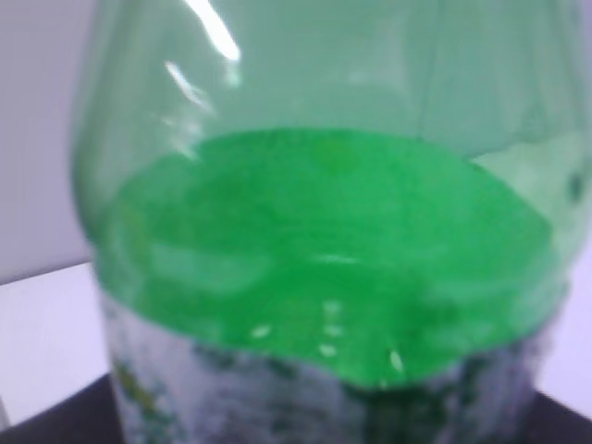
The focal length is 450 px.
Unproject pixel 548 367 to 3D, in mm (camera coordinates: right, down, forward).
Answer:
(138, 87, 252)

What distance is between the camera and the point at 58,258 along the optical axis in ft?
1.005

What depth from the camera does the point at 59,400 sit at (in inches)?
7.86

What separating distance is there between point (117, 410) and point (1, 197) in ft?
0.871

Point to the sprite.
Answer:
(323, 249)

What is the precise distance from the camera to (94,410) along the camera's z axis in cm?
6.9

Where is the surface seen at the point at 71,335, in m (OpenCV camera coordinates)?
(-0.114, 0.063, 0.231)

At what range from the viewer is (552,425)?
0.213 feet

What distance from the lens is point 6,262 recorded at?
0.938ft

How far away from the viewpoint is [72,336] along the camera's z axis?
0.231 metres

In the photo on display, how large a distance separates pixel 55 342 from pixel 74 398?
17.8 centimetres

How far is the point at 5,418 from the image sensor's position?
0.609 feet

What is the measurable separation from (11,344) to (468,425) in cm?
22.5

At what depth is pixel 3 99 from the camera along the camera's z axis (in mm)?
261
